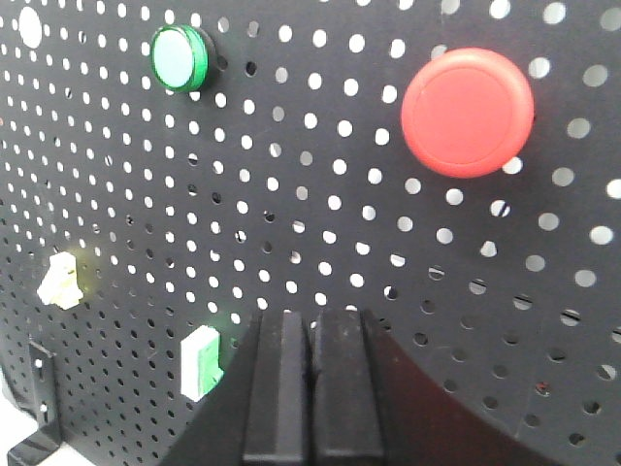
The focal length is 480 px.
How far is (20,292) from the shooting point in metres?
0.377

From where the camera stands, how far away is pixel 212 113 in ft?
0.751

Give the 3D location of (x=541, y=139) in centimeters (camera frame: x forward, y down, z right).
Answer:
(16.5, -2.7, 7.9)

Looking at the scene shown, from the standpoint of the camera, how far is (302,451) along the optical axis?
67 millimetres

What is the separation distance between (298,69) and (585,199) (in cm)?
12.0

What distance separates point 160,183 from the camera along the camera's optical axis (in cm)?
25.9

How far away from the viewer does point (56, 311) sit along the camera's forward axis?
35.5 centimetres

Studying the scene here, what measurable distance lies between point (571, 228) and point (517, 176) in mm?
25

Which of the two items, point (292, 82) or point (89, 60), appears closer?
point (292, 82)

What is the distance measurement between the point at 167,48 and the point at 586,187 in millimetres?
175

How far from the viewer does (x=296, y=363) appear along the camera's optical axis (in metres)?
0.091

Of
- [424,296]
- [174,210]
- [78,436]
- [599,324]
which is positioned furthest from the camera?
[78,436]

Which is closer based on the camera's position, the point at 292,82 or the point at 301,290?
the point at 292,82

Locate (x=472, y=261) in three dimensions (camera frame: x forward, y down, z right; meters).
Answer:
(0.188, 0.017, 0.063)

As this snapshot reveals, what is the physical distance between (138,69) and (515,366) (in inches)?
8.75

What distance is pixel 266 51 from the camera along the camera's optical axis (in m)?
0.208

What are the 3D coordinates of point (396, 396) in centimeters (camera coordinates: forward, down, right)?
(7.5, 2.8, 1.3)

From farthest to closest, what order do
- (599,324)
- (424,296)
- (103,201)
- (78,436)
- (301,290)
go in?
1. (78,436)
2. (103,201)
3. (301,290)
4. (424,296)
5. (599,324)

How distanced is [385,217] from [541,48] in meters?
0.083

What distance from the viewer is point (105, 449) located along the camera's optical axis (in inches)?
14.70

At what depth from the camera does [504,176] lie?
173mm

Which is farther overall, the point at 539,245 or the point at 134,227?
the point at 134,227

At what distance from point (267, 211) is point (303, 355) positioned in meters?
0.143
